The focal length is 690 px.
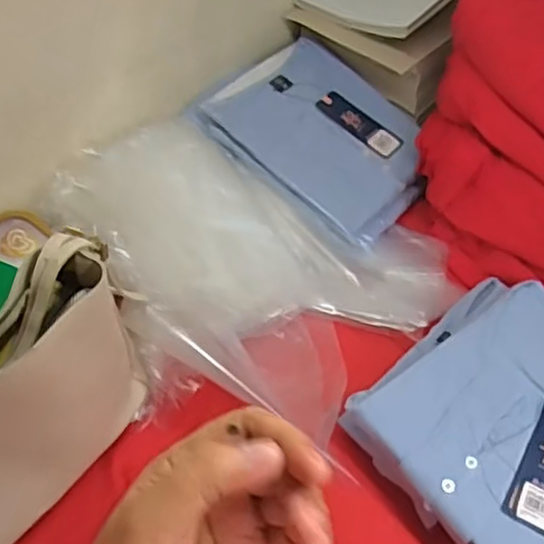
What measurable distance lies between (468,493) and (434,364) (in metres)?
0.126

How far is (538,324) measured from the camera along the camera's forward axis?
70.6 cm

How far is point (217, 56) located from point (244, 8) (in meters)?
0.071

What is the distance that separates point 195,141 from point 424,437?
18.30 inches

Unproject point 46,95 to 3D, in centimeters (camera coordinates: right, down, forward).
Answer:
(-25.8, -20.2, 77.9)

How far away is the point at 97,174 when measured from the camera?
0.835 m

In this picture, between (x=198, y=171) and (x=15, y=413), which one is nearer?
(x=15, y=413)

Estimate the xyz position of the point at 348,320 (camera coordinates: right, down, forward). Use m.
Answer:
(0.089, 0.057, 0.804)

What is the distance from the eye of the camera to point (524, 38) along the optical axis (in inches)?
27.66

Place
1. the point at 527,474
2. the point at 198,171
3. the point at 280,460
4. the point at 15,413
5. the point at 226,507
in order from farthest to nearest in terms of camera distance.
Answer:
1. the point at 198,171
2. the point at 527,474
3. the point at 15,413
4. the point at 226,507
5. the point at 280,460

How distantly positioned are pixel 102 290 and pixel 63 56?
34.4cm

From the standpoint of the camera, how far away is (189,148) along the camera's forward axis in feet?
2.836

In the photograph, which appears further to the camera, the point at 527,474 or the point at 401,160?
the point at 401,160

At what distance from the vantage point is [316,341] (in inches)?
30.59

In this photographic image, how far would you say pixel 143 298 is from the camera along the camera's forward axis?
2.236 feet

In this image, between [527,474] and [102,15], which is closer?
[527,474]

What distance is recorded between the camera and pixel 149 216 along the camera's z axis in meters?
0.800

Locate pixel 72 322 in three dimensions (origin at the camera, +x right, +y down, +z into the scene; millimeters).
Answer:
(-157, 40, 540)

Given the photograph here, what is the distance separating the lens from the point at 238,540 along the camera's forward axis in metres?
0.321

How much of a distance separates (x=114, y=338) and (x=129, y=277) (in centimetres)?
12.2

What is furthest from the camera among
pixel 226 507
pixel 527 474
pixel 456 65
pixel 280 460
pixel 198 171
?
pixel 198 171

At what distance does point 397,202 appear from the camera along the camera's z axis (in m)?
0.880

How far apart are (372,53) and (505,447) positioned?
1.745 ft
